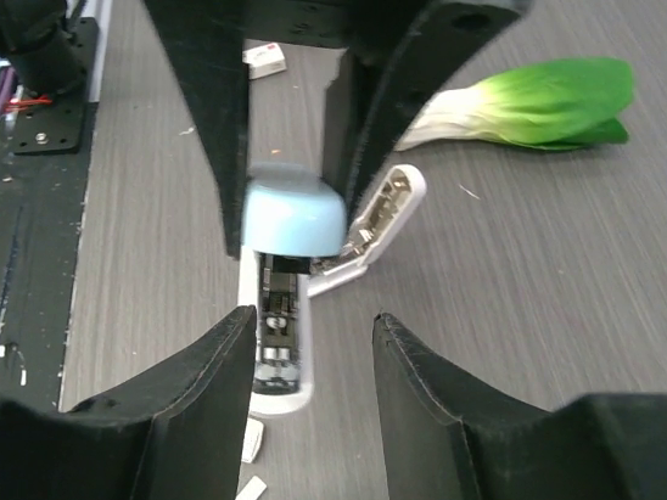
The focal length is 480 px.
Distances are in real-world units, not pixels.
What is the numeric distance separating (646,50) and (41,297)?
0.698 metres

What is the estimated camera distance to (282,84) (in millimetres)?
532

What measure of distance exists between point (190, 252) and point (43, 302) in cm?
13.4

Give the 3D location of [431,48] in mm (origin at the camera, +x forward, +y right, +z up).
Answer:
(110, 22, 46)

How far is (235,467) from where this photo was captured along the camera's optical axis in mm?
114

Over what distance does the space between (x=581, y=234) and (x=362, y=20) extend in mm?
384

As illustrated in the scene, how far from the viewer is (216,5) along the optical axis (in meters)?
0.096

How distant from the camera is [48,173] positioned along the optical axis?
470 millimetres

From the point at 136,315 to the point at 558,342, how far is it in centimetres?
35.9

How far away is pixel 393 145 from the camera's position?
14.5cm

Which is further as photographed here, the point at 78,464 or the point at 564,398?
the point at 564,398

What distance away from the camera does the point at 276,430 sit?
1.195ft

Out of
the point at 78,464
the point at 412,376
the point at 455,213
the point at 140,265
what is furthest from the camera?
the point at 455,213

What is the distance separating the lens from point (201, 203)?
45.9 cm

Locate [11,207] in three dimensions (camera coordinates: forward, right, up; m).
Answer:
(0.450, -0.311, 0.041)

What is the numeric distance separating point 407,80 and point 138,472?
0.346ft

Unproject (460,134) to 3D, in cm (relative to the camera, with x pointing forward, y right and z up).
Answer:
(46.9, 12.3, 11.2)

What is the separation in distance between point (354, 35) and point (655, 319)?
1.297ft

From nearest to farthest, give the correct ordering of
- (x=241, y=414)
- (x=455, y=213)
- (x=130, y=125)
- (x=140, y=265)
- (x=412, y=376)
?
(x=412, y=376) → (x=241, y=414) → (x=140, y=265) → (x=455, y=213) → (x=130, y=125)

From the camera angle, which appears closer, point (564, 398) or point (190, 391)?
point (190, 391)

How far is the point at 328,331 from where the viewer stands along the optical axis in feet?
1.318

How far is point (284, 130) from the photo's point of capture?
0.502 m

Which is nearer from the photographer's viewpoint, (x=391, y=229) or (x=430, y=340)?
(x=391, y=229)
